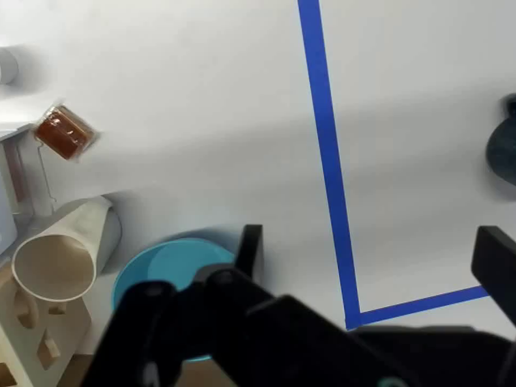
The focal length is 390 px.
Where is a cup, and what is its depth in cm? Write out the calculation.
Location: (61, 257)
Opposite edges: (49, 225), (95, 277)
Apparent size = √((95 - 49)² + (277 - 225)²) = 69 px
Actual size ≈ 7.6 cm
Depth = focal length · actual size / apparent size = 390 · 7.6 / 69 = 43.0 cm
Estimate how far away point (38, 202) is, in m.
0.478
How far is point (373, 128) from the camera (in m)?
0.490
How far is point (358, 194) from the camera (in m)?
0.523
